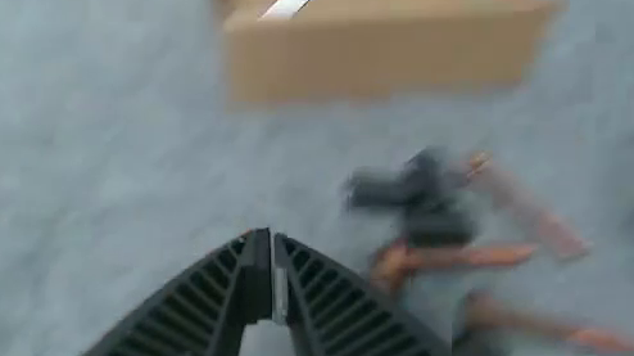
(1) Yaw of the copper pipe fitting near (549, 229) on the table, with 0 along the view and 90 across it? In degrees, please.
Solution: 41
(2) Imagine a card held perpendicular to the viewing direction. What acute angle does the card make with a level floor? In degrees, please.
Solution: 40
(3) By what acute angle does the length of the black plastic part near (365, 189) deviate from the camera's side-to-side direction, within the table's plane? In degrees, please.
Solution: 3
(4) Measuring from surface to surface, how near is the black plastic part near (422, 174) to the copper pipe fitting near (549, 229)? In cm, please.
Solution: 2.3
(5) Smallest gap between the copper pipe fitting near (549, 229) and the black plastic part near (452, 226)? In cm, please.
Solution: 3.5
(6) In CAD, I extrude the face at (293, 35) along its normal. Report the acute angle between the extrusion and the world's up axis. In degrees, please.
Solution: 89
